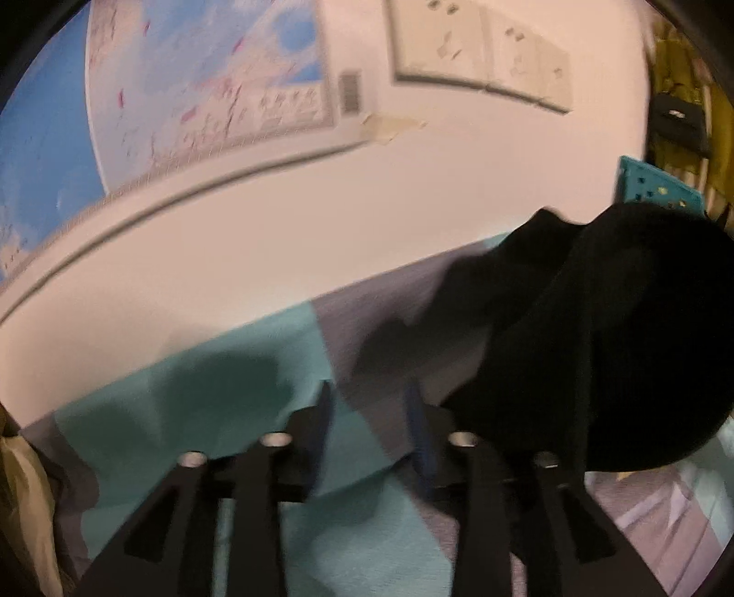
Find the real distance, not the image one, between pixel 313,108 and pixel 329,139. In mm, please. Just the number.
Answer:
29
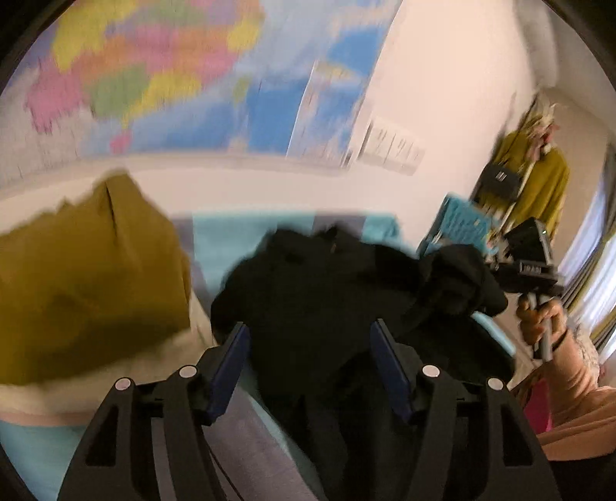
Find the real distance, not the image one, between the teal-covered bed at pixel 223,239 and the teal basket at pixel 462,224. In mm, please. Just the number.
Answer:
862
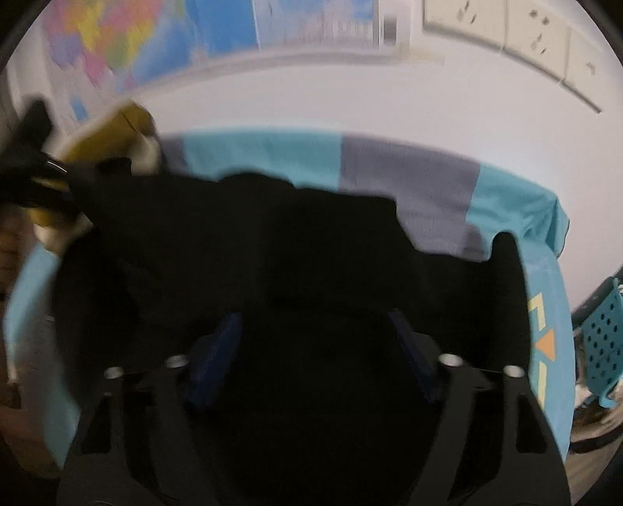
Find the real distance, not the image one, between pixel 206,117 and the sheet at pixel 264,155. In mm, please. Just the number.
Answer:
112
